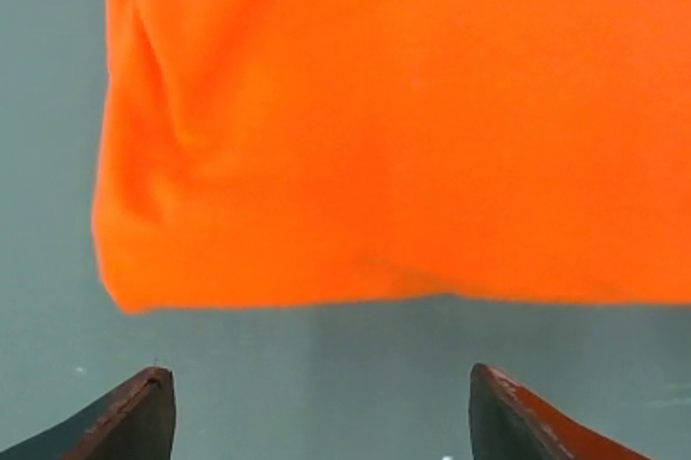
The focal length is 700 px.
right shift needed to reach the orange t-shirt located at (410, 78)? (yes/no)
yes
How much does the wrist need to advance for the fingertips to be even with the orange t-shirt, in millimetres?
about 88 mm
